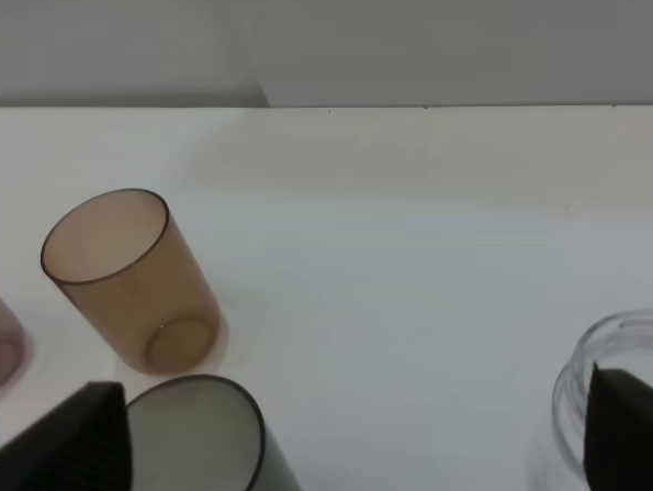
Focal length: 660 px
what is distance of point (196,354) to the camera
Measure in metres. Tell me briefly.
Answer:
The depth of point (196,354) is 0.385 m.
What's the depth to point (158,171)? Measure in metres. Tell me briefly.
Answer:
Point (158,171) sits 0.533 m from the camera.
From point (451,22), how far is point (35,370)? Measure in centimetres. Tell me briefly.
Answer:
The real-world distance between point (451,22) and point (35,370) is approximately 36.0 cm.
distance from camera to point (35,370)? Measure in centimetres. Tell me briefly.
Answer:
The camera is separated from point (35,370) by 41.7 cm.
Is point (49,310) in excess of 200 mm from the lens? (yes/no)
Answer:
Yes.
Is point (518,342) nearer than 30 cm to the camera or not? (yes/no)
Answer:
No.
